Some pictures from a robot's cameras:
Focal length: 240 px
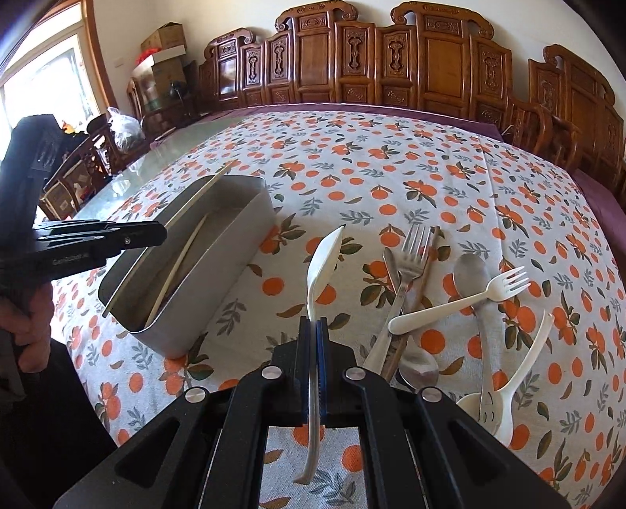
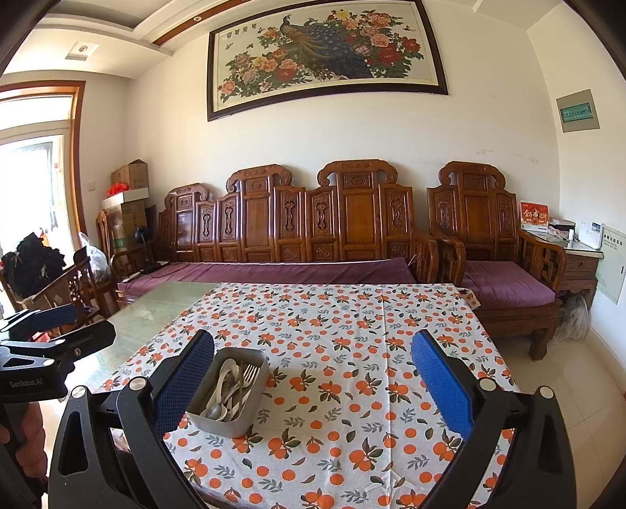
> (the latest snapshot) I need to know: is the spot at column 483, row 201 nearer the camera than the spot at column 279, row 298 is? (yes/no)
no
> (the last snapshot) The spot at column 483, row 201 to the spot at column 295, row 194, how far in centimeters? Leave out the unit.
129.1
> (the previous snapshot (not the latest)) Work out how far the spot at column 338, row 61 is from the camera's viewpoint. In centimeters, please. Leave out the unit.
101.6
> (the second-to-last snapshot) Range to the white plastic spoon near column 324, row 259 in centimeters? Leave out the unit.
14.5
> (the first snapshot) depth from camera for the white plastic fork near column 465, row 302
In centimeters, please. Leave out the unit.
17.2
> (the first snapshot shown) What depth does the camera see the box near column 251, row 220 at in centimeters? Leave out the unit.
23.5
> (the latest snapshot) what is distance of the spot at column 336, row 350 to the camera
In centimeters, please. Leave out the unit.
56.5
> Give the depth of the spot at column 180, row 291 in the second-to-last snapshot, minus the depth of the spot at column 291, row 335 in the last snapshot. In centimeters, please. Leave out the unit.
-47.5
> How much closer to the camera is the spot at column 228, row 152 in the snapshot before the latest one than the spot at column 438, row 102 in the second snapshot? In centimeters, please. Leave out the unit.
77.1
